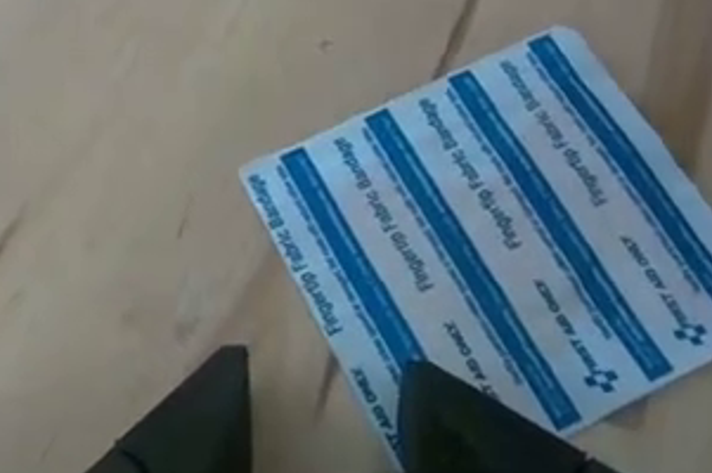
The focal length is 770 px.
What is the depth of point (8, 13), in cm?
12.0
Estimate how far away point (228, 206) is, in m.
0.11
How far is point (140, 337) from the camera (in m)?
0.10
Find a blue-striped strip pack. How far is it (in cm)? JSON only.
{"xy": [507, 249], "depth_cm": 10.6}
